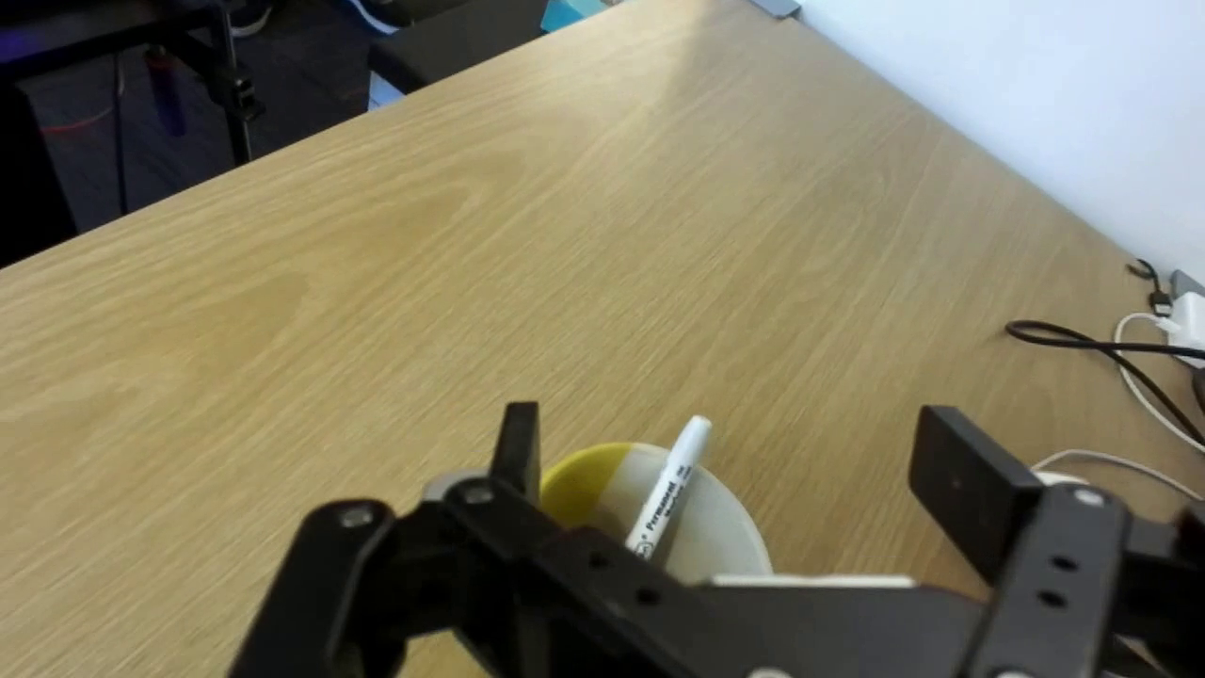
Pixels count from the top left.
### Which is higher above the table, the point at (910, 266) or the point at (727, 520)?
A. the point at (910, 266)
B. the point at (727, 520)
B

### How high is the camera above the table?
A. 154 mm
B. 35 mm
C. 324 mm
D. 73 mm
C

